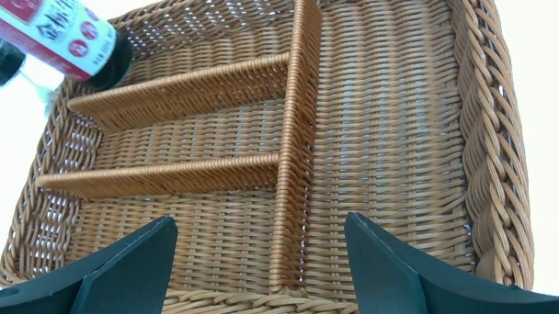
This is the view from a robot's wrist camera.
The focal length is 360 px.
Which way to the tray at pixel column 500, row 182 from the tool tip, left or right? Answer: Right
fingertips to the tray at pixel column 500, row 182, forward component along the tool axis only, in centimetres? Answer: 3.2 centimetres
